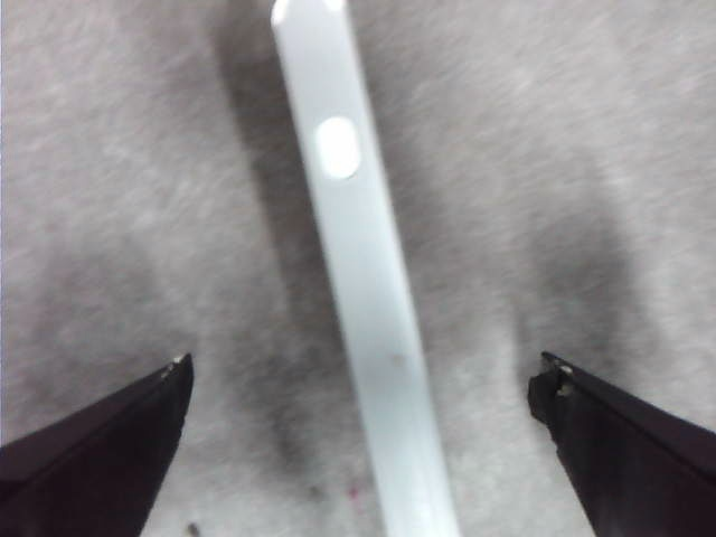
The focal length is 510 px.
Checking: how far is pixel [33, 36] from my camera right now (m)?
Around 0.148 m
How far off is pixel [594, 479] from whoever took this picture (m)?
Around 0.107 m
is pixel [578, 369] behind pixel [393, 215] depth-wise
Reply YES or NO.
NO
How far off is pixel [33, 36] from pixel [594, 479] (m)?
Around 0.188 m
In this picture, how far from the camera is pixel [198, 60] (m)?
Around 0.149 m
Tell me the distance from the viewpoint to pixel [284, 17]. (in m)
Around 0.135 m
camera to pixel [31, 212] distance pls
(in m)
Around 0.143 m
